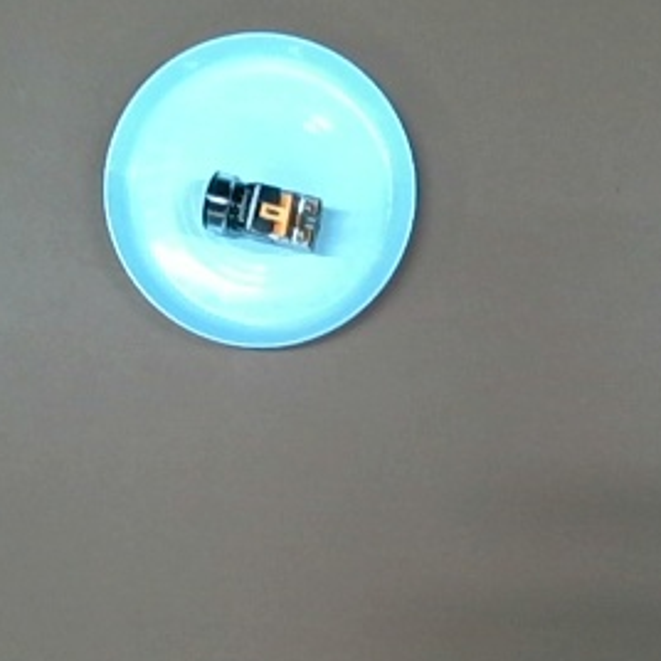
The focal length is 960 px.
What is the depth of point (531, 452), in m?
0.600
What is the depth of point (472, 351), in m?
0.596
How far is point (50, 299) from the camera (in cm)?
58.9
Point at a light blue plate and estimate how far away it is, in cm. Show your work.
Position in the image: (265, 107)
Opposite edges: (149, 300), (369, 80)
Size in the image = sqrt((369 - 149)^2 + (300 - 80)^2) = 311 px
Real size: about 18.6 cm
Depth = focal length * real size / size in the image = 960 * 18.6 / 311 = 57.4 cm
